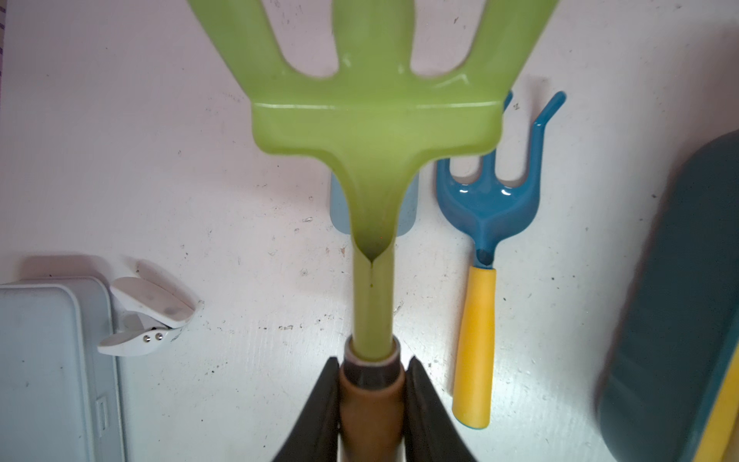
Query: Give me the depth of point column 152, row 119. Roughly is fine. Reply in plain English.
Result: Approximately 20 centimetres.
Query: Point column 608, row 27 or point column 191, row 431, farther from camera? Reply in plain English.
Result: point column 191, row 431
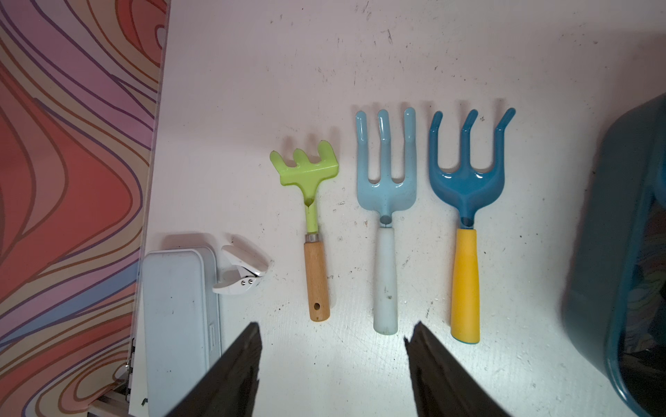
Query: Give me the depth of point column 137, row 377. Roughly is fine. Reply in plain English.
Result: Approximately 32 centimetres.
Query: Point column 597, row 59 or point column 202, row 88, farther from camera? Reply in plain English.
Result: point column 202, row 88
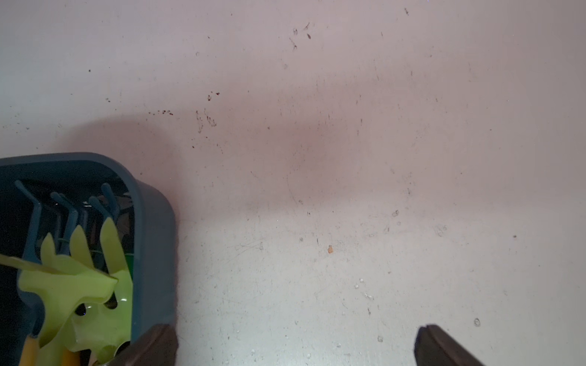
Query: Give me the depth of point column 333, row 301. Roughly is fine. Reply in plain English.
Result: Approximately 20 centimetres.
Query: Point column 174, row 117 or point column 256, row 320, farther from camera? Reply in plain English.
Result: point column 174, row 117
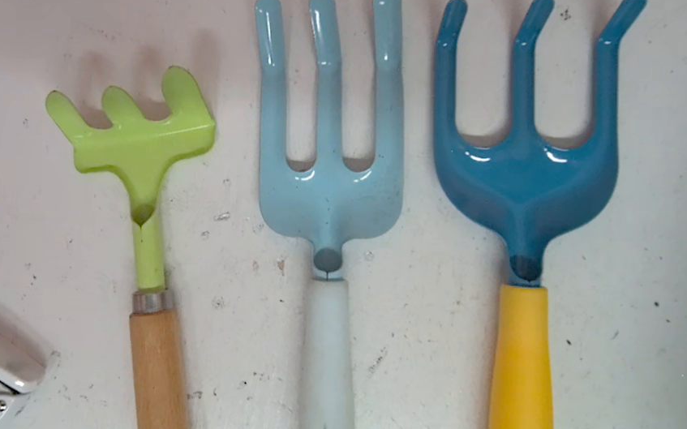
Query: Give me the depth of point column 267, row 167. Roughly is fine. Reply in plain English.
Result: Approximately 25 centimetres.
